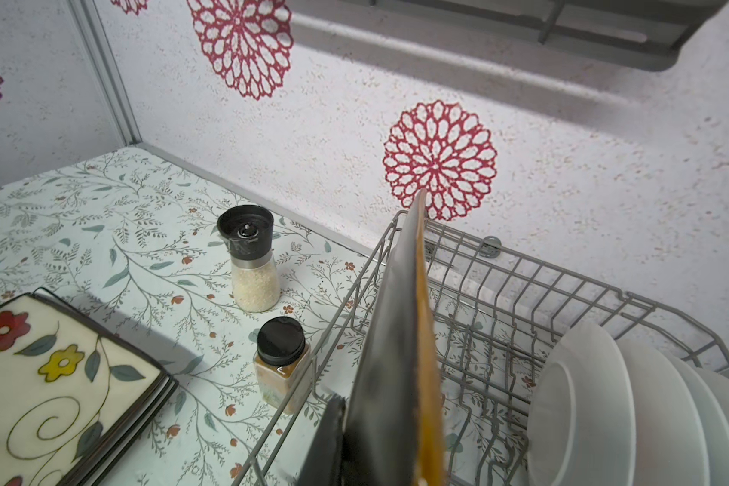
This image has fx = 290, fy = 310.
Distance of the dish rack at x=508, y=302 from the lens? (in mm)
Looks like 469 mm.
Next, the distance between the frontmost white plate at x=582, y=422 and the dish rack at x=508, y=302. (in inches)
About 11.0 in.
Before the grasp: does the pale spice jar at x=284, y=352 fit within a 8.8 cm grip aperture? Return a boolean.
True
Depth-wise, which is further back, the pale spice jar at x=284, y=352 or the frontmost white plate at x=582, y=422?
Probably the pale spice jar.
